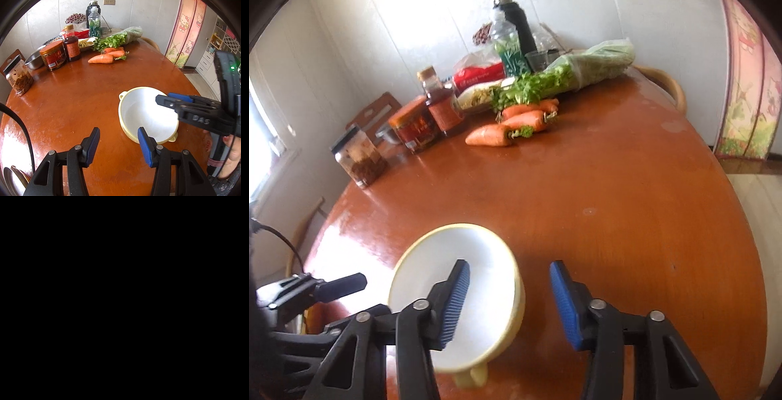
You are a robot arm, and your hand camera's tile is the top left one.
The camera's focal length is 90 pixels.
Question: what is distance of the spot at (131, 71) to the camera
Answer: Approximately 28.1 cm.

Question: Measure the spot at (131, 71) to the round table at (90, 90), straight line.
Answer: Around 14.5 cm, point to point.

Question: Range to the round table at (90, 90)?
Answer: Roughly 22.3 cm from the viewpoint.

